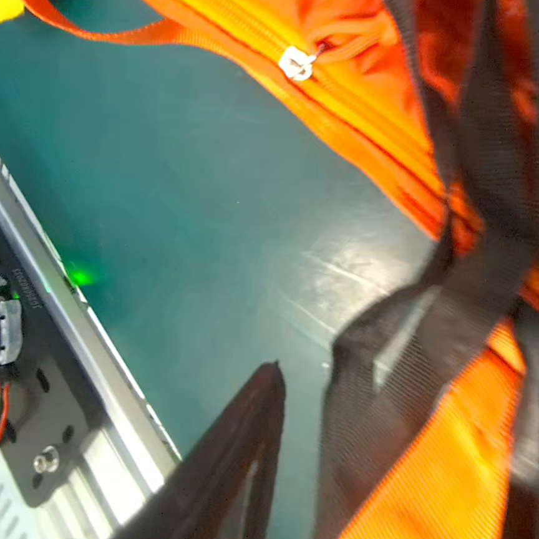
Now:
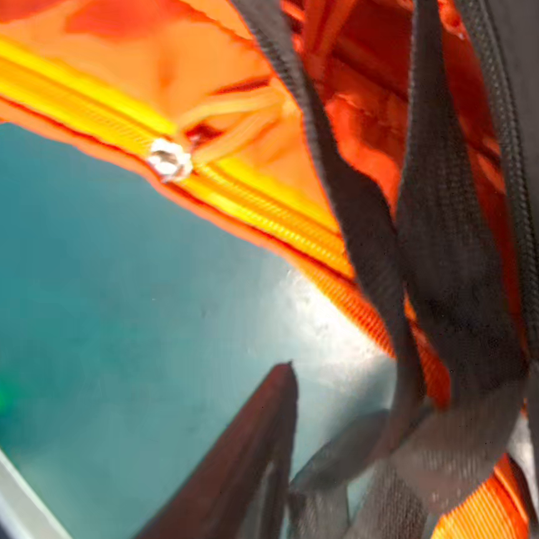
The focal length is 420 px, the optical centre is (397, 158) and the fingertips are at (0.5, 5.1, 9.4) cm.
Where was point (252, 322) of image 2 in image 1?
[311, 231]
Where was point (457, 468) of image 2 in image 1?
[469, 322]
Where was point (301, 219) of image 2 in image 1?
[382, 120]
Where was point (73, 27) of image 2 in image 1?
out of view
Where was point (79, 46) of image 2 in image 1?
out of view
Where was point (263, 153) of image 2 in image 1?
[362, 66]
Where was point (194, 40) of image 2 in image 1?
out of view
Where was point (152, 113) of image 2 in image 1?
[290, 30]
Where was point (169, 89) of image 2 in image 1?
[305, 15]
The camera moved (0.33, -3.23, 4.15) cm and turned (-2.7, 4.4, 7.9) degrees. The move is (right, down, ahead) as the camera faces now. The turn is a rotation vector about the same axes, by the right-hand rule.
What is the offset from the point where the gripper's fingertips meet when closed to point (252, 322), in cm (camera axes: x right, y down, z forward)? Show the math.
Same point in image 1: (311, 231)
Lens distortion: small
With the camera's turn undone = (311, 231) rotated by (2.7, -4.4, -7.9) degrees = (287, 225)
Shift in y = 225 - 322 = -97 px
Pixels from centre = 225 - 158 = 67 px
Depth = (focal length * move down - pixels from centre * move ahead) / shift = (420 * (-3.23) - 67 * 4.15) / (-97) = (-1356.6 - 278.05) / (-97) = -1634.65 / (-97) = 16.9 cm
Right of the camera: about -5.8 cm
Down from the camera: about 6.2 cm
From the fingertips = (right, down, depth) - fingertips = (-5.8, 6.2, 16.9) - (0.5, 5.1, 9.4) = (-6.3, 1.1, 7.5) cm
Would closing now pinch that exact spot? no
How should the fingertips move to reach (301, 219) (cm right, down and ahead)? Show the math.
Same point in image 1: (382, 120)
Lens distortion: small
With the camera's turn undone = (382, 120) rotated by (2.7, -4.4, -7.9) degrees = (343, 104)
Shift in y = 104 - 219 = -115 px
Pixels from centre = 104 - 158 = -54 px
Depth = (focal length * move down - pixels from centre * move ahead) / shift = (420 * (-3.23) - (-54) * 4.15) / (-115) = (-1356.6 - (-224.1)) / (-115) = -1132.5 / (-115) = 9.8 cm
Right of the camera = (x - centre x) * depth / focal length = (301 - 397) * 9.8 / 420 = -2.2 cm
Down from the camera = (y - centre y) * depth / focal length = (219 - 158) * 9.8 / 420 = 1.4 cm
From the fingertips = (right, down, depth) - fingertips = (-2.2, 1.4, 9.8) - (0.5, 5.1, 9.4) = (-2.7, -3.7, 0.4) cm
Would closing now pinch that exact spot? no
